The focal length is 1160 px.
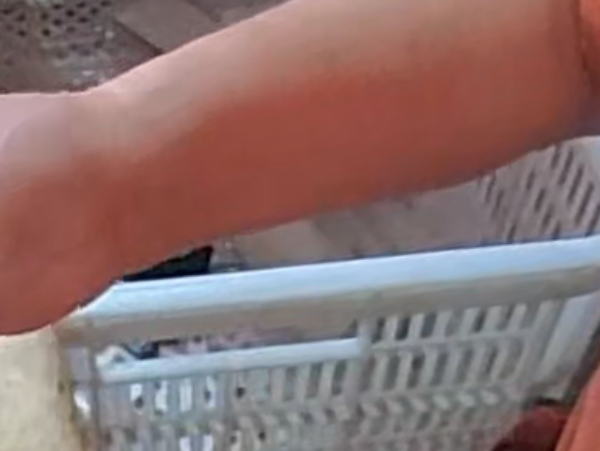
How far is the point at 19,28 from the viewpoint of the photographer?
1.056 meters

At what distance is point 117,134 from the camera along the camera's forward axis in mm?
281

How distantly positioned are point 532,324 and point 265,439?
14.9cm

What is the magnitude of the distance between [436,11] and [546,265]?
20.0 cm

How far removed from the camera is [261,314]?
519 mm

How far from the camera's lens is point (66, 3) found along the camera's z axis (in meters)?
1.108

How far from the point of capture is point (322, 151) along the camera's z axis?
0.344 m

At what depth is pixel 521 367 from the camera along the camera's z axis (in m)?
0.621

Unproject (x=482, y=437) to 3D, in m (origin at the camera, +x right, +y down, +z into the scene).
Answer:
(0.099, 0.116, 0.667)

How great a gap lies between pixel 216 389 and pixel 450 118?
267mm

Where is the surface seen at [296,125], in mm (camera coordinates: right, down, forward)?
(-1, -28, 329)

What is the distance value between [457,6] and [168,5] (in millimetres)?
759

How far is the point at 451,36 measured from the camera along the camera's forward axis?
36.9cm

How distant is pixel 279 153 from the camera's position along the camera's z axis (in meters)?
0.328

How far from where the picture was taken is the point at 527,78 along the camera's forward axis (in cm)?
38.8

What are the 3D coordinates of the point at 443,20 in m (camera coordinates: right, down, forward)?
(0.045, -0.064, 0.368)

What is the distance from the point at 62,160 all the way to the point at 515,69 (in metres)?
0.172
